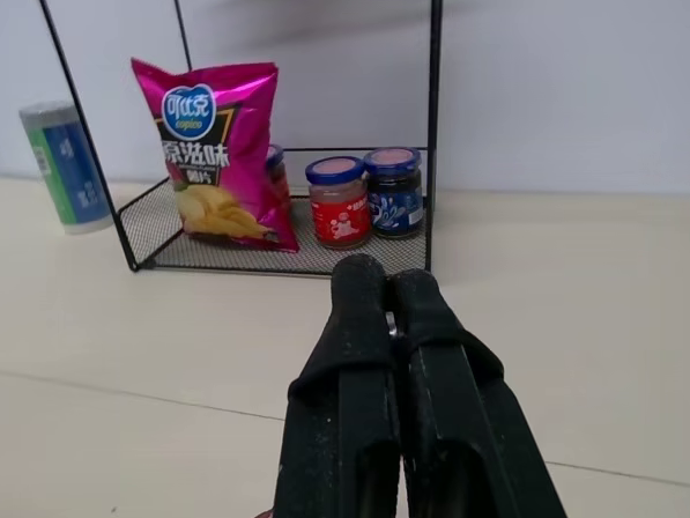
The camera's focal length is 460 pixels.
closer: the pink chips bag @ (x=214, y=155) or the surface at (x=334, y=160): The pink chips bag @ (x=214, y=155).
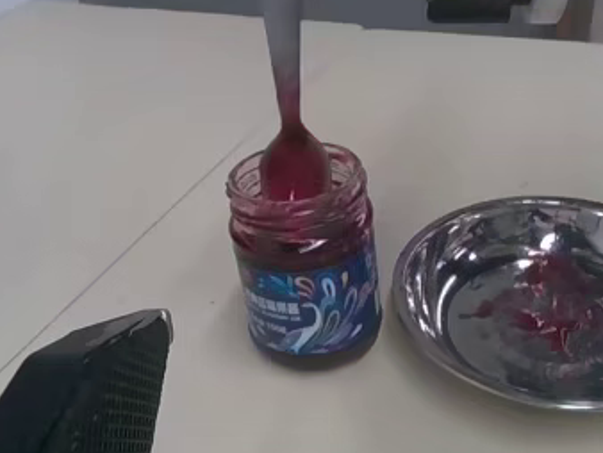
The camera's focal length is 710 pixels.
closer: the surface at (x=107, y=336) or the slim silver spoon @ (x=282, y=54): The surface at (x=107, y=336).
